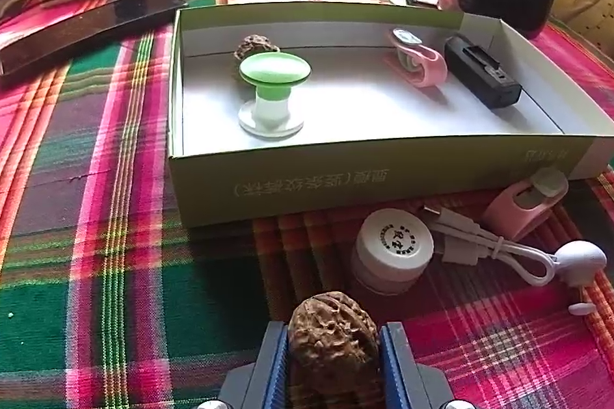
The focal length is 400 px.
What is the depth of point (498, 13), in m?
0.311
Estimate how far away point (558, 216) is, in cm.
18.6
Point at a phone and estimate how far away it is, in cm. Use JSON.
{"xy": [100, 26], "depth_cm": 23.7}
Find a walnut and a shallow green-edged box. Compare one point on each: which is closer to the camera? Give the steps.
Walnut: pixel (332, 335), depth ≈ 10.6 cm
Shallow green-edged box: pixel (393, 141), depth ≈ 14.1 cm
Comparison: 10.6 < 14.1
Closer: walnut
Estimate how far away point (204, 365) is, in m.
0.120
